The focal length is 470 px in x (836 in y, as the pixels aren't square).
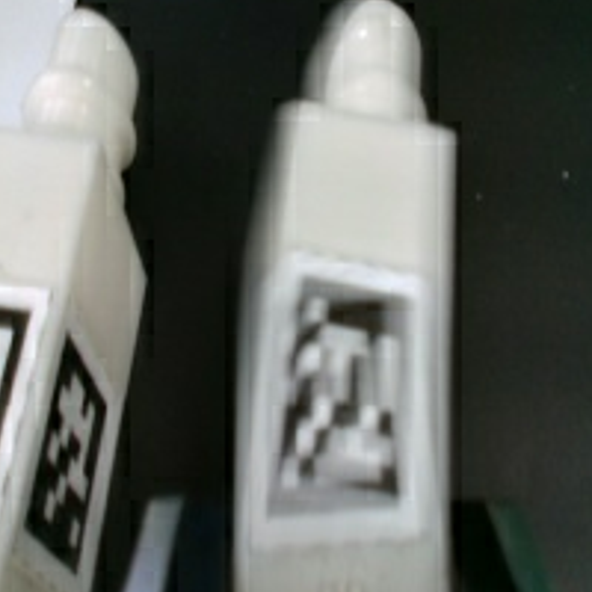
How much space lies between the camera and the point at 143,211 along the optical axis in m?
0.122

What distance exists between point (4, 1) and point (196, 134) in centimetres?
7.1

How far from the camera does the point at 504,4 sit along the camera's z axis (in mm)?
142

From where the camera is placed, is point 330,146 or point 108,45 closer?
point 330,146

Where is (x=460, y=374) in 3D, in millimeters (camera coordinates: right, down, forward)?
(37, 10, 107)

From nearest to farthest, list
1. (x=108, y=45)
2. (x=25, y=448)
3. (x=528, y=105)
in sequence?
(x=25, y=448) → (x=108, y=45) → (x=528, y=105)

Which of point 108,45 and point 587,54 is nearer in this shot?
point 108,45

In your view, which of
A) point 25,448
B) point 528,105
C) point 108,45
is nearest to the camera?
point 25,448

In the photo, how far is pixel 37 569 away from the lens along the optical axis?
74 mm

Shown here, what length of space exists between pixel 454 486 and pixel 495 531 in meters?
0.023

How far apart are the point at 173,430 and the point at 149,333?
0.052 feet

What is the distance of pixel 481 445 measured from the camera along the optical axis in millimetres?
102

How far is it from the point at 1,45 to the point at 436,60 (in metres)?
0.129

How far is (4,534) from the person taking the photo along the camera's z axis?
68mm

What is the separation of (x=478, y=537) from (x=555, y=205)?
2.63 inches

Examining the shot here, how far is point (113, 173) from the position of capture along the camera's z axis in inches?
4.04

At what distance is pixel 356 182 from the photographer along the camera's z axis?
0.251 feet

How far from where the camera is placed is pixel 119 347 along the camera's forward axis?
10.2 centimetres

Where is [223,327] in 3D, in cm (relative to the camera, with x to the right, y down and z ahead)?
(-1.7, 0.4, 11.2)

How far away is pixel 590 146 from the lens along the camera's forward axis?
12.5 centimetres

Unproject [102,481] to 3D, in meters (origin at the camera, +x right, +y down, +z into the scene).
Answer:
(-0.039, 0.021, 0.096)

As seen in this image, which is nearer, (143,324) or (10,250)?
(10,250)

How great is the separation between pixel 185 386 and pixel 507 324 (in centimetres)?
7.6
